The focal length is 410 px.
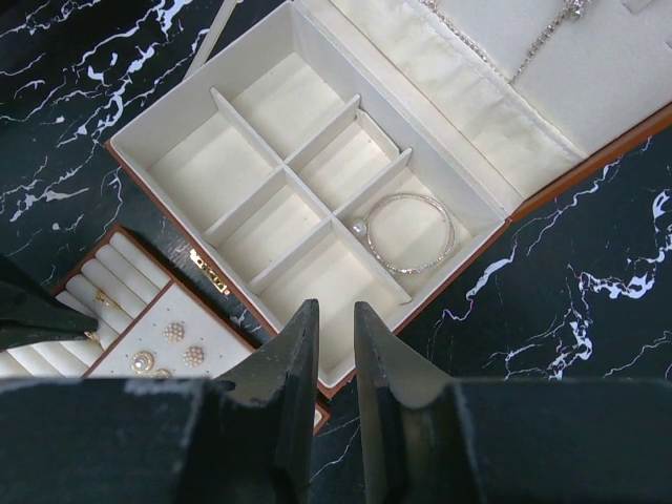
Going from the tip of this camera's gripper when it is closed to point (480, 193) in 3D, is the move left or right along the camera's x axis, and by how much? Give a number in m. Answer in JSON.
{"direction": "right", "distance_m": 0.098}

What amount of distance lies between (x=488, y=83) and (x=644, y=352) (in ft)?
0.847

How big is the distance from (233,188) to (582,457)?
327 mm

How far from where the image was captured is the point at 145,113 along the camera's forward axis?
27.8 centimetres

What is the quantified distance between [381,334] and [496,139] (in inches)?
8.38

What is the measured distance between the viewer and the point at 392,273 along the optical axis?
1.073 feet

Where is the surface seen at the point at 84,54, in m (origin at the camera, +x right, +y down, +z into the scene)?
(-0.218, -0.173, 0.347)

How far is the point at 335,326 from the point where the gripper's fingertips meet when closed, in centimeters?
17.5

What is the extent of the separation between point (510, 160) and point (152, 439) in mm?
286

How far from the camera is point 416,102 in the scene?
0.290m

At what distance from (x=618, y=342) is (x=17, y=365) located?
1.518 feet

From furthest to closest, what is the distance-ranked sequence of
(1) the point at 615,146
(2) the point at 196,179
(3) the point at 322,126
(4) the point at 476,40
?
(2) the point at 196,179, (3) the point at 322,126, (4) the point at 476,40, (1) the point at 615,146

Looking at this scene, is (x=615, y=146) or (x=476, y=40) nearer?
(x=615, y=146)

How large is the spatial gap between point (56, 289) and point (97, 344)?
2.11 inches

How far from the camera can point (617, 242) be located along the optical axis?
346mm

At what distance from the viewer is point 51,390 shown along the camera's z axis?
3.3 centimetres

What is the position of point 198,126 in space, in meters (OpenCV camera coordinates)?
(-0.116, -0.107, 0.336)

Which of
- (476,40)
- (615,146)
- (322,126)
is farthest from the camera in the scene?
(322,126)

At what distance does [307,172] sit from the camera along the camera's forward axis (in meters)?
0.336

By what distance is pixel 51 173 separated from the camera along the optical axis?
33.3cm

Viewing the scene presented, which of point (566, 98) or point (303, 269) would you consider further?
point (303, 269)

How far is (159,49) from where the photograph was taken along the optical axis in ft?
1.151

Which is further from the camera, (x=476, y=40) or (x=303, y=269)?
(x=303, y=269)

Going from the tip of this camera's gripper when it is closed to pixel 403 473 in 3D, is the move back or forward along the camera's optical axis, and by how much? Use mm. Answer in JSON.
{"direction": "back", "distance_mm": 97}

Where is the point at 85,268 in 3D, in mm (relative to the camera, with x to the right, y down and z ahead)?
(-190, 9, 304)

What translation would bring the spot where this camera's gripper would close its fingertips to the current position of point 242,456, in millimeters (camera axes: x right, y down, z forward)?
(-10, 4, -102)

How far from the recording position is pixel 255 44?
30.5 centimetres
